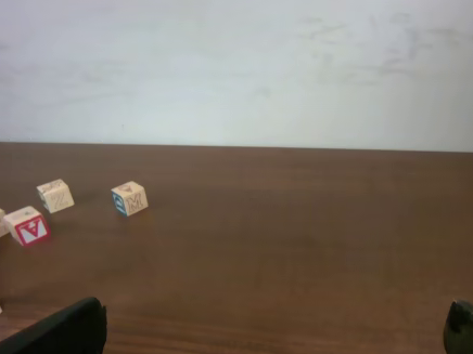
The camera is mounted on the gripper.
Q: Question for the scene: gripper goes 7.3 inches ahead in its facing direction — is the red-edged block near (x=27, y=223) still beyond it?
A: Yes.
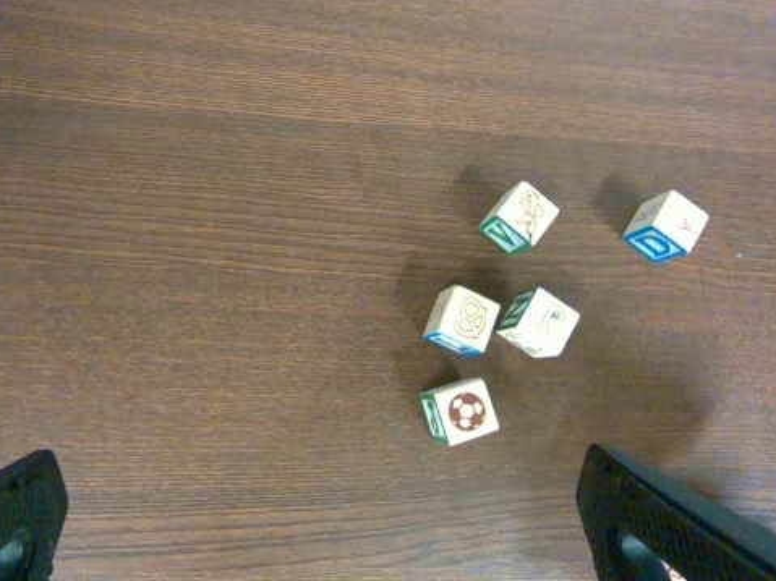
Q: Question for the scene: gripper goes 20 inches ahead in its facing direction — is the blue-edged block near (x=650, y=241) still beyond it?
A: No.
